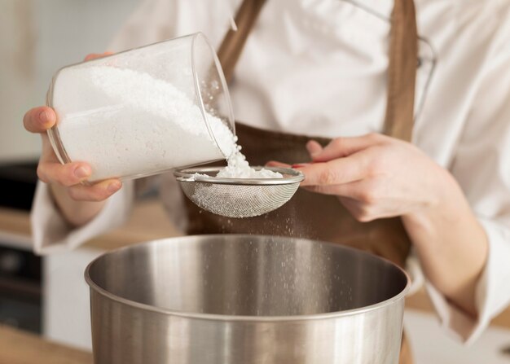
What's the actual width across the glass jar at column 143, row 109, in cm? The glass jar at column 143, row 109: about 9cm.
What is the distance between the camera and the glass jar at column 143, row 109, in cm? Estimated at 65cm.
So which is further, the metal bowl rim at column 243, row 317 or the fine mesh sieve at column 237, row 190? I think the fine mesh sieve.
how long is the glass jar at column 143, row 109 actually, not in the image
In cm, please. Roughly 13cm.
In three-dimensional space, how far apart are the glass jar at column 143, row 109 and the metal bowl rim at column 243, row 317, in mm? Somewhere around 176mm.
